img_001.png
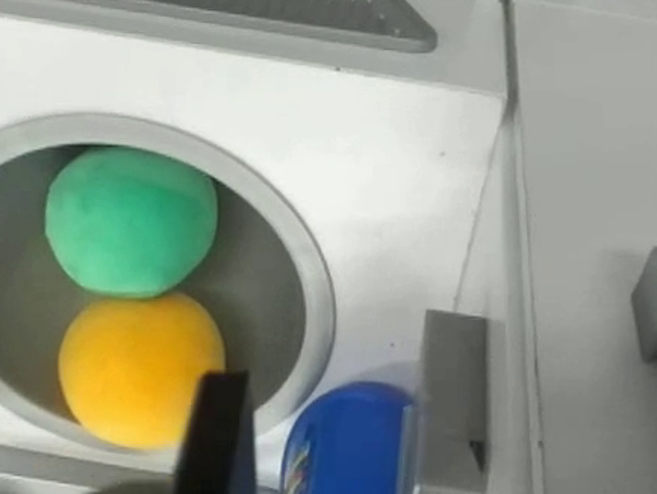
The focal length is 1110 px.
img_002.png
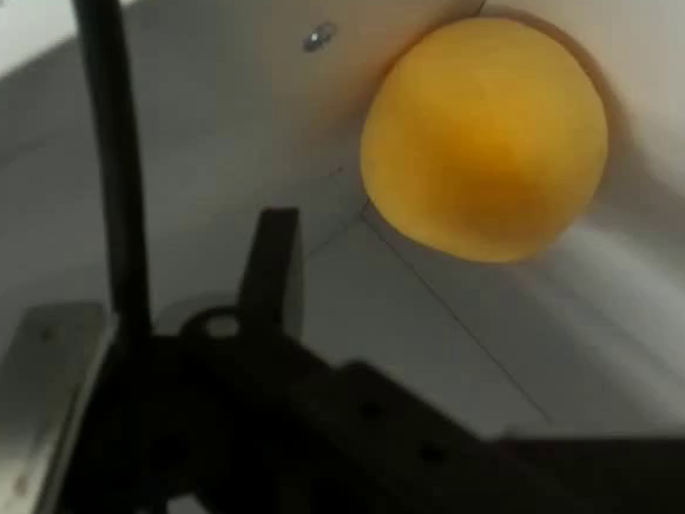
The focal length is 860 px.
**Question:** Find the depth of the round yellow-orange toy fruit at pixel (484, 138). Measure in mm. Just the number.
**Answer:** 221

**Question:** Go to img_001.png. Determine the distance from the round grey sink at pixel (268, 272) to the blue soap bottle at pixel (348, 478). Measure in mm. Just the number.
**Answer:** 89

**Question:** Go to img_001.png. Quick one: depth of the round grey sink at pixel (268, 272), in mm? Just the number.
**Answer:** 424

